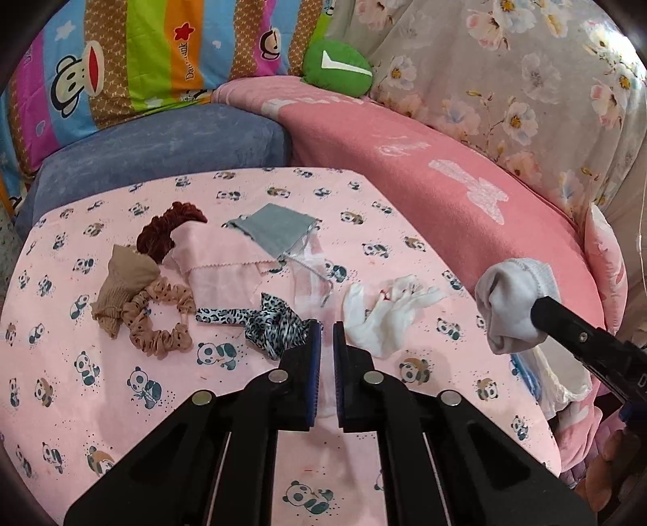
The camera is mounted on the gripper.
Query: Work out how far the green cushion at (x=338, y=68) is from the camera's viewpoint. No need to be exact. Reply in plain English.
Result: The camera sees the green cushion at (x=338, y=68) at a depth of 87 centimetres.
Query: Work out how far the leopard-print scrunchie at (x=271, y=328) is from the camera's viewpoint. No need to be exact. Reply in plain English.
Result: The camera sees the leopard-print scrunchie at (x=271, y=328) at a depth of 19 centimetres.
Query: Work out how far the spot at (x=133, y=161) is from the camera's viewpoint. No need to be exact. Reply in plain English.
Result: The camera sees the spot at (x=133, y=161) at a depth of 35 centimetres.
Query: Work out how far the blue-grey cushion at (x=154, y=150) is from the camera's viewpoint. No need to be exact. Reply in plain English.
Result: The camera sees the blue-grey cushion at (x=154, y=150) at a depth of 40 centimetres.
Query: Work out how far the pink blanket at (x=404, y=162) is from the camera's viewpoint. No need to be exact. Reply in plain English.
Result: The camera sees the pink blanket at (x=404, y=162) at a depth of 47 centimetres.
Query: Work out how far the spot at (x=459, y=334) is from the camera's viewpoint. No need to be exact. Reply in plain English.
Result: The camera sees the spot at (x=459, y=334) at a depth of 26 centimetres.
